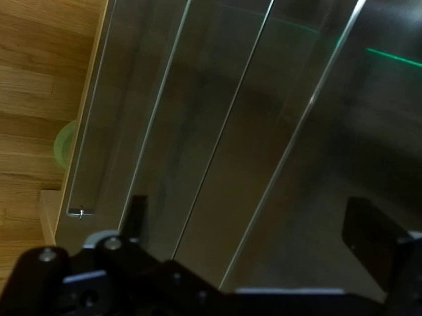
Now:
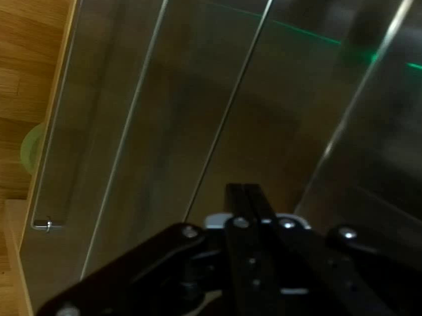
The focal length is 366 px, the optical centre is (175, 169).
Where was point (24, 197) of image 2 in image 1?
[58, 188]
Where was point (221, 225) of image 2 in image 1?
on the gripper
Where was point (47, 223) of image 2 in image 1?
[80, 212]
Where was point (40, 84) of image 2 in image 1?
[71, 87]
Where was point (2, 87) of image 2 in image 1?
[38, 90]
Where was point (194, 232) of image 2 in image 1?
on the gripper
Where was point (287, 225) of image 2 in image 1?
on the gripper
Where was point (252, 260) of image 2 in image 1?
on the gripper
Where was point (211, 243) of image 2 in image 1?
on the gripper
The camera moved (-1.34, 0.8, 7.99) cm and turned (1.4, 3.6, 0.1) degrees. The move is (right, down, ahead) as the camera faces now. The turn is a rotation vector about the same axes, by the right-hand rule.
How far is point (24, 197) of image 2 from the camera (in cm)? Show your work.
In image 1: (58, 188)
Lens distortion: small
With the camera's turn undone = (58, 188) rotated by (-1.4, -3.6, -0.1) degrees = (32, 198)
Shift in x = 32 - 24 = 8 px, too small to triangulate
Estimated depth: about 96.3 cm
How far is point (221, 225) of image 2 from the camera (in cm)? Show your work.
In image 1: it moves with the camera, so can't triangulate
Estimated depth: about 13.4 cm
